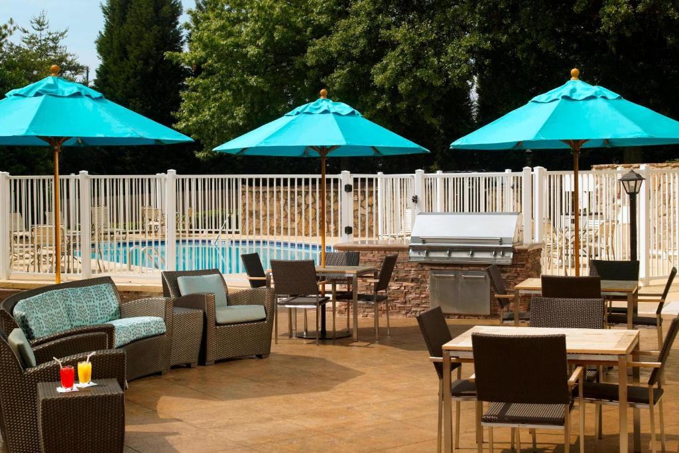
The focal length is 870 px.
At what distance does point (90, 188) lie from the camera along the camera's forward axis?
13297 mm

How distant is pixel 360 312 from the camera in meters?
11.9

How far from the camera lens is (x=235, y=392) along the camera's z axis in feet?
23.7

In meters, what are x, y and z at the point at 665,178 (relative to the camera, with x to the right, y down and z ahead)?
(4.97, -0.74, 13.23)

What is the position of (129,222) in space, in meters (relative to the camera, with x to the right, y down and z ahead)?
(-3.26, -0.06, 13.48)

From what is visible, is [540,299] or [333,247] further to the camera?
[333,247]

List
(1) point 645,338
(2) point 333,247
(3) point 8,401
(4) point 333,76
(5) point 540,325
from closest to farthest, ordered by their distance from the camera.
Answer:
1. (3) point 8,401
2. (5) point 540,325
3. (1) point 645,338
4. (2) point 333,247
5. (4) point 333,76

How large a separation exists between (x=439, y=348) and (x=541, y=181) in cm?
724

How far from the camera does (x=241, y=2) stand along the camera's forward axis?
2825 centimetres

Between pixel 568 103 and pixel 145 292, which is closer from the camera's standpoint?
pixel 568 103

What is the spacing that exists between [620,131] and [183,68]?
2608 cm

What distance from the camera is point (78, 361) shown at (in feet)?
17.7

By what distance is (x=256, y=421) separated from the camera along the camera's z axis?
6.23m

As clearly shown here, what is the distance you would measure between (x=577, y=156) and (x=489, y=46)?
13.5m

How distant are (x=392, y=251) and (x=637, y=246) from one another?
13.1ft

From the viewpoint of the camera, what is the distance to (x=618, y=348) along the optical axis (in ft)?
15.9

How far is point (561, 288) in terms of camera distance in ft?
24.7

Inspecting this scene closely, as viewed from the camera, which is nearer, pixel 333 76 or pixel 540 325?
pixel 540 325

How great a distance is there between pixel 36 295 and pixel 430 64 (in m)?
16.8

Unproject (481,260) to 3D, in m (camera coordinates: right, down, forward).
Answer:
(1.79, 0.43, 10.91)

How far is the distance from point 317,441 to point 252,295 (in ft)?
11.4

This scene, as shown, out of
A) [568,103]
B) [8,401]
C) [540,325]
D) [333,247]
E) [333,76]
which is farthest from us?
[333,76]

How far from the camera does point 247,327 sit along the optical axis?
864 centimetres
